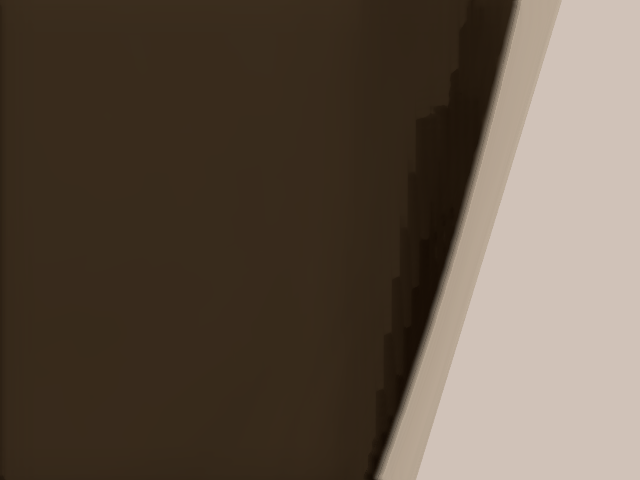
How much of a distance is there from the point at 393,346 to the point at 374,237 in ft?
1.087

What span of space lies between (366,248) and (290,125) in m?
0.167

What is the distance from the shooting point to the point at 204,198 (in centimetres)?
11.5

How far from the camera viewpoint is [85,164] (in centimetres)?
8.0

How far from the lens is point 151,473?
0.421ft

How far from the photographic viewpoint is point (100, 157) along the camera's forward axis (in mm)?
83

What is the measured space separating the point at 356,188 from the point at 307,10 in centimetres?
12.3

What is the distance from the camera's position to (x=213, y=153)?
0.113 metres

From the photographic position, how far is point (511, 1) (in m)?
0.682

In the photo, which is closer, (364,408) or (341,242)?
(341,242)

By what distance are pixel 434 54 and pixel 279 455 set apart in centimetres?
42.7

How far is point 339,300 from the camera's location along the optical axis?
0.261 metres

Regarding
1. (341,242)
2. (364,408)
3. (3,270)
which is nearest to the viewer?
(3,270)

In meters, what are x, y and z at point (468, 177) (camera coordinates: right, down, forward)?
(0.458, -0.193, 0.860)

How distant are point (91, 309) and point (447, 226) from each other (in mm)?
778

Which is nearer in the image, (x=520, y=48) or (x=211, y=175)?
(x=520, y=48)

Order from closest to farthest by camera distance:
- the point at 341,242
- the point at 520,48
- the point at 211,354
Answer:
the point at 520,48 < the point at 211,354 < the point at 341,242

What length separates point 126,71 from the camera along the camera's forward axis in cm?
8.3

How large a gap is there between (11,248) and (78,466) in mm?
84

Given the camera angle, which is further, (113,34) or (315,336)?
(315,336)

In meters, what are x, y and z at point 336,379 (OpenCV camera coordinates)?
(0.018, 0.155, 0.310)

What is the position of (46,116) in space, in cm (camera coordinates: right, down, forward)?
(-7.0, -3.2, 7.1)

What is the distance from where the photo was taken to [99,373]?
98 millimetres
